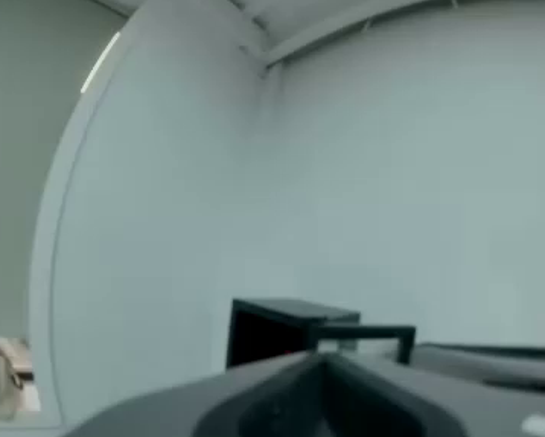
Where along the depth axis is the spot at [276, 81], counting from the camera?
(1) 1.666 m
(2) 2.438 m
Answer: (1)
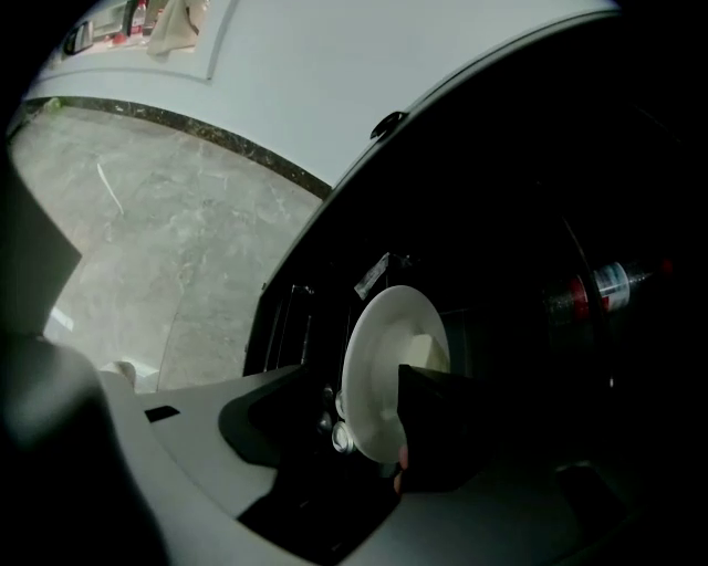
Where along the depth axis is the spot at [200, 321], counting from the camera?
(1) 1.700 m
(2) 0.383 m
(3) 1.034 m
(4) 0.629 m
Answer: (2)
